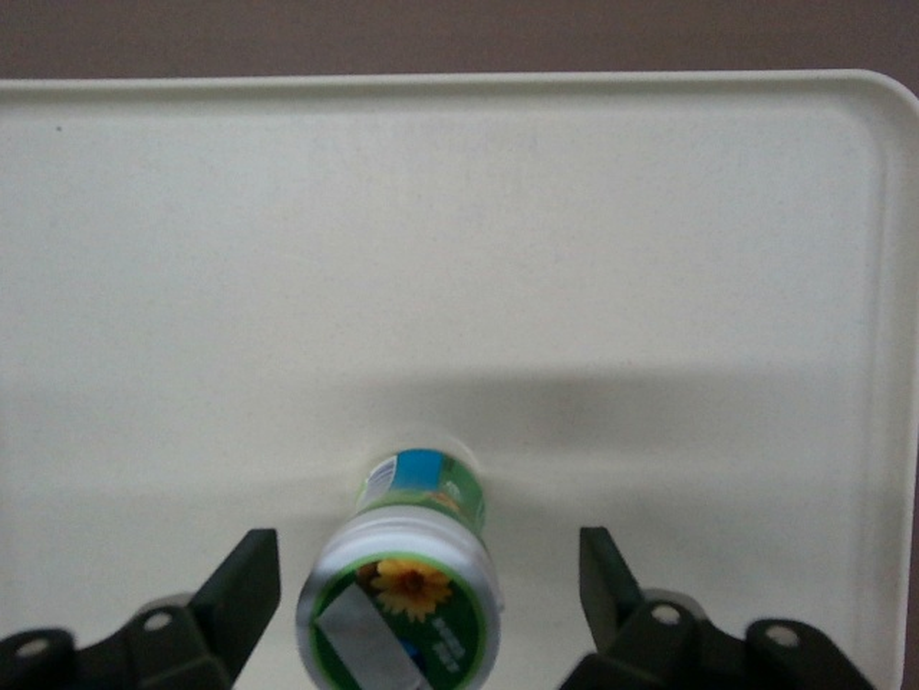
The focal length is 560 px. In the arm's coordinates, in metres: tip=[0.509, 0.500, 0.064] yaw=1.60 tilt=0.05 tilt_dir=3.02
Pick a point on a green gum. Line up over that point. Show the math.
Green gum: at (409, 590)
Spot straight below the gripper: (431, 536)
Error right in the image ~ -0.005 m
Error up in the image ~ -0.011 m
Image right, in the arm's axes = (cos(yaw), sin(yaw)) = (cos(1.60), sin(1.60)) = (-0.029, 1.000)
Image up, in the arm's axes = (-sin(yaw), cos(yaw)) = (-1.000, -0.029)
Move = error right * image right + error up * image up = -0.005 * (-0.029, 1.000) + (-0.011) * (-1.000, -0.029) = (0.011, -0.005) m
Goal = tip + move = (0.509, 0.500) + (0.011, -0.005) = (0.520, 0.495) m
Length of the move = sqrt(0.011**2 + (-0.005)**2) = 0.012 m
Lined up before the move (within 0.02 m)? 0.012 < 0.02, so yes
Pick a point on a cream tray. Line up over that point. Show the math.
Cream tray: at (432, 217)
Spot straight below the gripper: (431, 536)
Error right in the image ~ -0.001 m
Error up in the image ~ 0.098 m
Image right, in the arm's axes = (cos(yaw), sin(yaw)) = (cos(1.60), sin(1.60)) = (-0.029, 1.000)
Image up, in the arm's axes = (-sin(yaw), cos(yaw)) = (-1.000, -0.029)
Move = error right * image right + error up * image up = -0.001 * (-0.029, 1.000) + 0.098 * (-1.000, -0.029) = (-0.098, -0.004) m
Goal = tip + move = (0.509, 0.500) + (-0.098, -0.004) = (0.411, 0.496) m
Length of the move = sqrt((-0.098)**2 + (-0.004)**2) = 0.098 m
Lined up before the move (within 0.02 m)? 0.098 >= 0.02, so no
